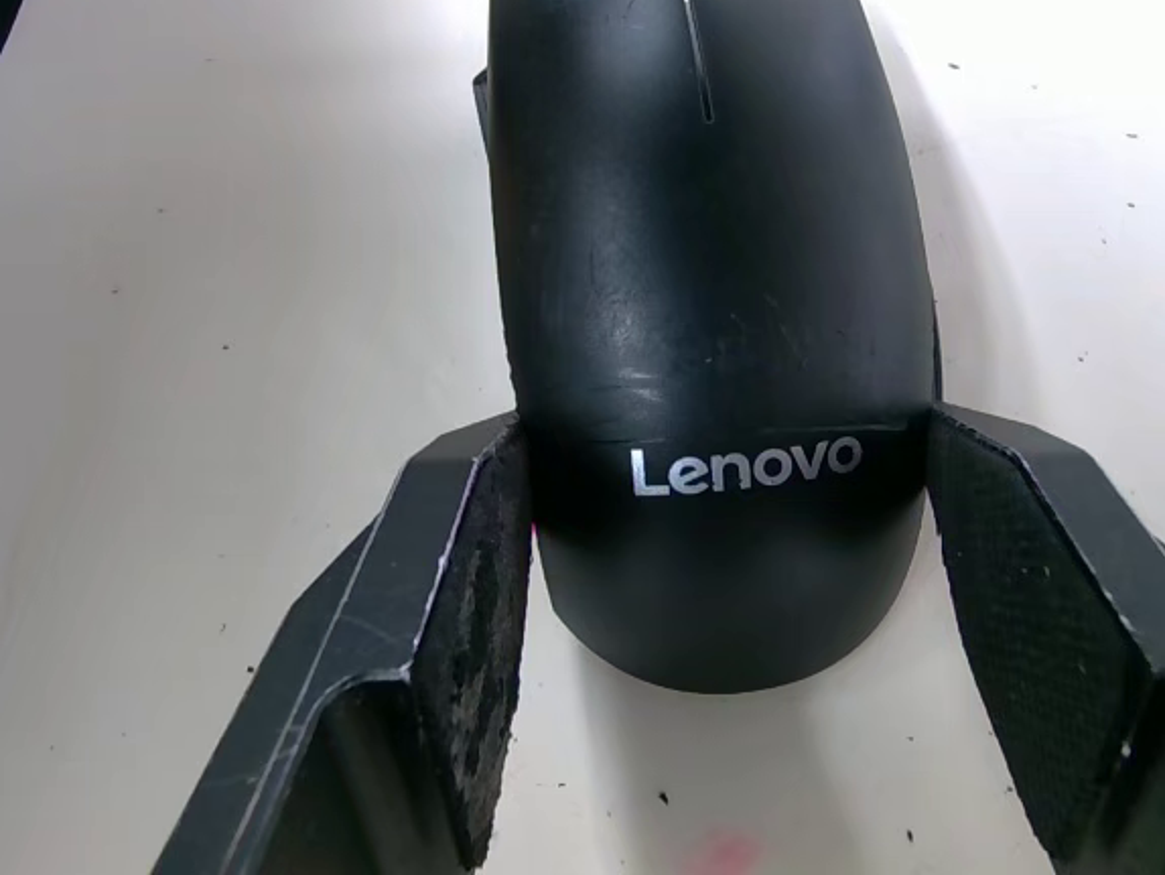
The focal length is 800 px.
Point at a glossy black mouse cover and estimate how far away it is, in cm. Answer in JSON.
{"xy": [719, 301], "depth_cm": 9.0}
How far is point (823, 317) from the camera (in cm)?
9.1
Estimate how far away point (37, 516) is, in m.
0.113
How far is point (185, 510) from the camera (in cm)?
11.4
